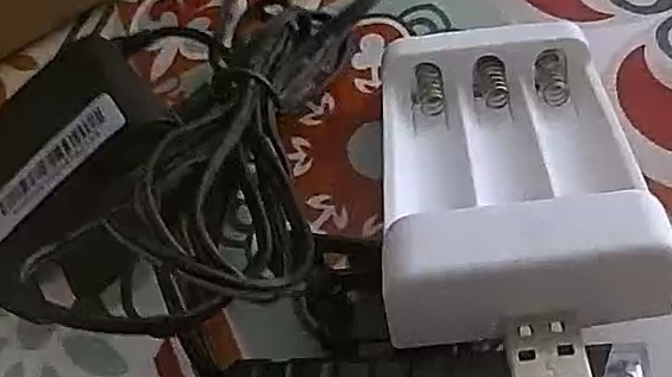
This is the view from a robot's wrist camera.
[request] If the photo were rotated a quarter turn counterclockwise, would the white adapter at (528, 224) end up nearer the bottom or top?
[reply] Top
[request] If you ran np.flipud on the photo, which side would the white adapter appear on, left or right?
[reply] Right
